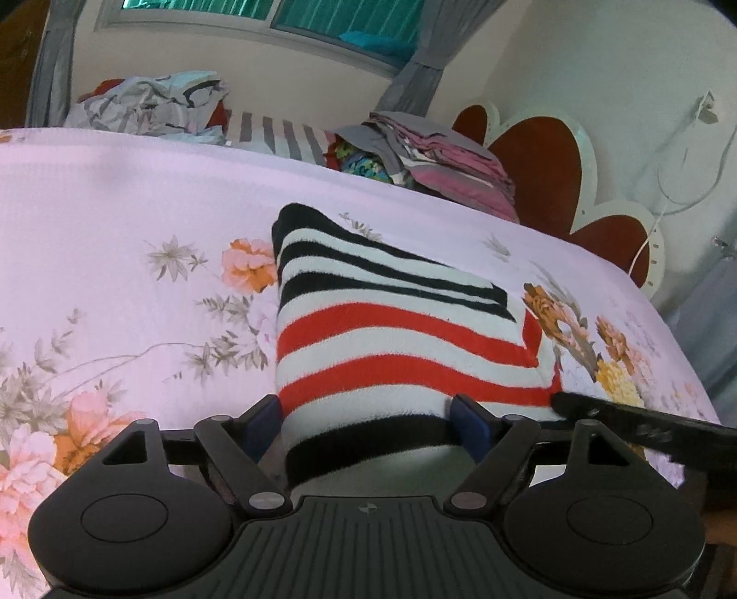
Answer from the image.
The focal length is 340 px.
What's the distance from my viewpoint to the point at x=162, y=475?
0.062 m
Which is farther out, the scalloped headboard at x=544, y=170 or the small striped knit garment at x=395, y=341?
The scalloped headboard
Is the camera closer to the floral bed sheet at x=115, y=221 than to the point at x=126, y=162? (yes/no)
Yes
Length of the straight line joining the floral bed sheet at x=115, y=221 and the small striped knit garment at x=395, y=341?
0.241 m
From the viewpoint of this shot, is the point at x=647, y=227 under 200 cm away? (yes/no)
Yes
